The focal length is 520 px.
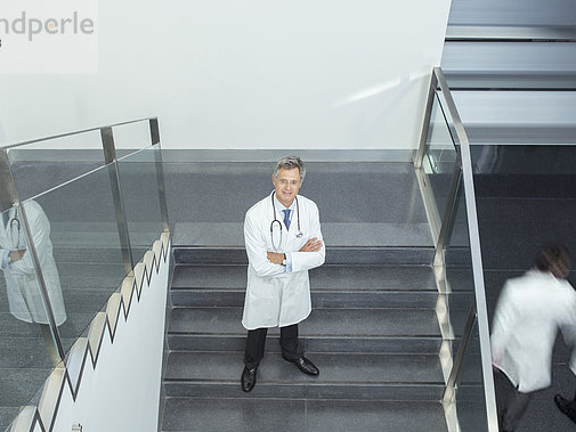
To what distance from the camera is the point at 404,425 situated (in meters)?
3.74

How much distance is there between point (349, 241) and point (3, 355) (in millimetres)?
2732

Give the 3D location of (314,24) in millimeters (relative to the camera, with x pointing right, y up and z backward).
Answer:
(226, 1662, -4522)

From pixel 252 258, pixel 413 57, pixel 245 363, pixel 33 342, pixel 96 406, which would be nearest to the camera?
pixel 33 342

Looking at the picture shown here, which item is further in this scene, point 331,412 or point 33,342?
point 331,412

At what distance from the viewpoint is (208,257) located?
4.15m

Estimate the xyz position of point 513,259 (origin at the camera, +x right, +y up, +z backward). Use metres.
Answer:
(1.96, -0.38, -4.60)

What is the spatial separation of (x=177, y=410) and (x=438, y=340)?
2.00 meters

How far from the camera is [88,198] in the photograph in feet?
8.42

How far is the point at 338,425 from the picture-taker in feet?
12.3

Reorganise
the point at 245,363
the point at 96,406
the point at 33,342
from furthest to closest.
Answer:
the point at 245,363, the point at 96,406, the point at 33,342

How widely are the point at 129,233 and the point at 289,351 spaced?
58.0 inches

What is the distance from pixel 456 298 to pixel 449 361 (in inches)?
22.6

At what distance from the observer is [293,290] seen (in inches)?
132

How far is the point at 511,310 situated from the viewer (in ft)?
9.38

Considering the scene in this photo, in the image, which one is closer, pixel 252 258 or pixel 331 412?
pixel 252 258

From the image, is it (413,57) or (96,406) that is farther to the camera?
(413,57)

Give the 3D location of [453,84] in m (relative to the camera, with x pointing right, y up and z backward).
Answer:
(1.64, 1.30, -5.22)

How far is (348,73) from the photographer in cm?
476

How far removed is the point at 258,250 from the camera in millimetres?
3124

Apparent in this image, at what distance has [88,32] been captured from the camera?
4.50 metres

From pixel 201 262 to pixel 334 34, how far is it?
229 centimetres

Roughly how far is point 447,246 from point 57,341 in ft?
8.92
